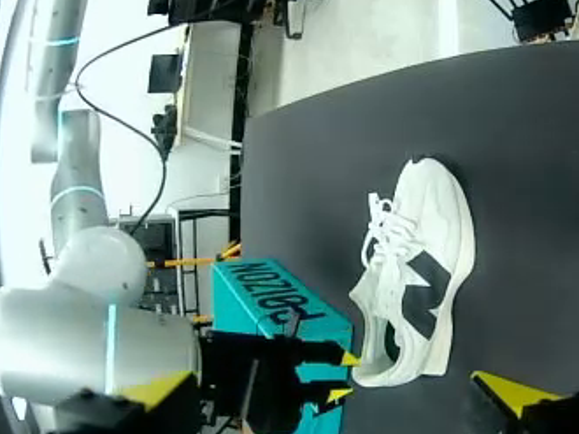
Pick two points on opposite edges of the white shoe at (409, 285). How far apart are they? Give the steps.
True span ~ 27.9 cm
Opposite edges: (390, 385), (435, 159)
Span in pixels = sqrt((435 - 390)**2 + (385 - 159)**2) = 230 px
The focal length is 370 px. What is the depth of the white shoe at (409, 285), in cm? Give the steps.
Distance = focal length * true span / span in pixels = 370 * 27.9 / 230 = 44.9 cm
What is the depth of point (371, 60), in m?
1.717
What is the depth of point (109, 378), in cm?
23.7
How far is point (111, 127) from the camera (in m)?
2.661
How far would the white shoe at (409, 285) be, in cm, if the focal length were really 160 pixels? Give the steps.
Distance = focal length * true span / span in pixels = 160 * 27.9 / 230 = 19.4 cm
